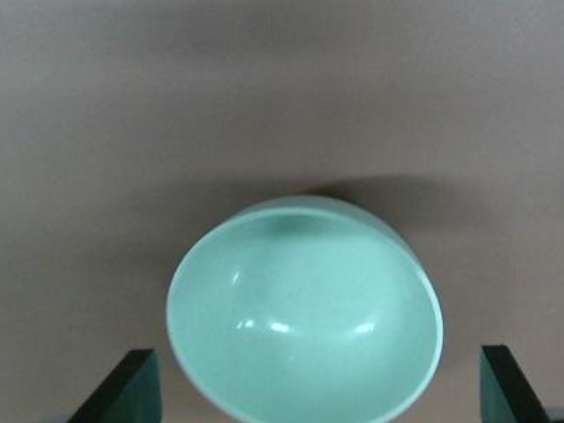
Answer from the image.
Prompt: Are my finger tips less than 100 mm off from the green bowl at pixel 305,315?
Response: no

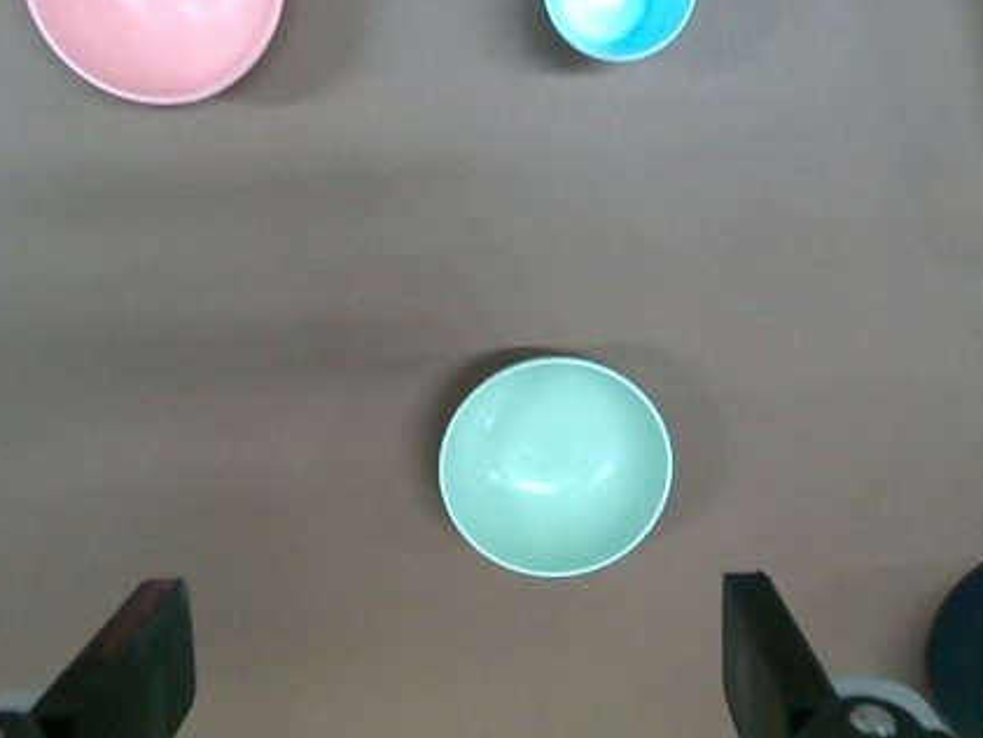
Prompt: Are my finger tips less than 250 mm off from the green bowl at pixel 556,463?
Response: no

